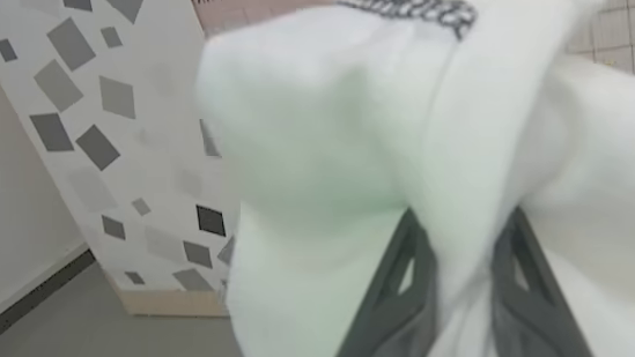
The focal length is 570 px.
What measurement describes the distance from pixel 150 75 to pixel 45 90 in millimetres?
268

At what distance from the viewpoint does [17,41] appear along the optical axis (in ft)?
3.83

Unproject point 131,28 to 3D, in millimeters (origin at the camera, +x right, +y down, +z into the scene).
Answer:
(-305, -254, 1030)

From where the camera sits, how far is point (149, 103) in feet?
3.60

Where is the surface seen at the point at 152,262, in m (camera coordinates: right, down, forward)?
(-0.355, 0.184, 1.341)

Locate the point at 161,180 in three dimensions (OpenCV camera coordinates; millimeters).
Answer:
(-297, 3, 1189)

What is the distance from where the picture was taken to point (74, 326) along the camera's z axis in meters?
1.55

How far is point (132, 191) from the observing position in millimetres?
1242

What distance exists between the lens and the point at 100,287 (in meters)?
1.70

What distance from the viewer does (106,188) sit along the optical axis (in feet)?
4.17

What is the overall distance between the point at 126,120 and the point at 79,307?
0.72 metres

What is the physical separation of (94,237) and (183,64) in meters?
0.55

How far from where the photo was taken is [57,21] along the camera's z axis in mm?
1099

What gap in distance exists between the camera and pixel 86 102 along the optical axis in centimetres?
116.9

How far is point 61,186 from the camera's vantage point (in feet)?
4.34
